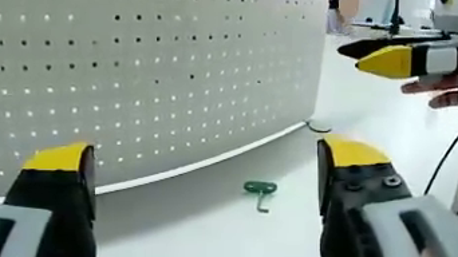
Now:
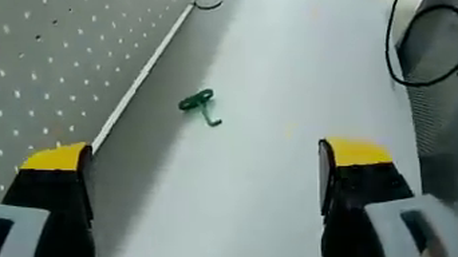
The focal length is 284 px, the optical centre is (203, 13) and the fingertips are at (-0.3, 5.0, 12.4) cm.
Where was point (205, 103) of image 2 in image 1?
[265, 193]
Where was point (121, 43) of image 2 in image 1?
[231, 119]
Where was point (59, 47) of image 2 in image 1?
[183, 94]
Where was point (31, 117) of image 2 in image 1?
[116, 127]
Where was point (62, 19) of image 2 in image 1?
[198, 77]
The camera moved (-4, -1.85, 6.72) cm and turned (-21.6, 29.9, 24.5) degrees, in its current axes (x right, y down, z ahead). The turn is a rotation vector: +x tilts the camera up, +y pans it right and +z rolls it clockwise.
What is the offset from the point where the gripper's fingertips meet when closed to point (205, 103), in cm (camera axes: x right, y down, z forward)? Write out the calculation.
In image 1: (265, 193)
Lens distortion: too large to triangulate
Depth ≈ 33.4 cm
Right of the camera ≈ 0.2 cm
Down from the camera ≈ 10.9 cm
From the fingertips = (right, down, depth) - fingertips = (0.2, 10.9, 33.4) - (-0.3, 5.0, 12.4) = (0.5, 5.9, 21.0) cm
Between the fingers? no
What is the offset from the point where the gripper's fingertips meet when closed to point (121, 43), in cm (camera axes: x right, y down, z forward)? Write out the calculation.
In image 1: (231, 119)
Lens distortion: too large to triangulate
Depth ≈ 35.5 cm
Right of the camera ≈ -10.6 cm
Down from the camera ≈ 3.9 cm
From the fingertips = (right, down, depth) - fingertips = (-10.6, 3.9, 35.5) - (-0.3, 5.0, 12.4) = (-10.3, -1.1, 23.1) cm
Between the fingers? no
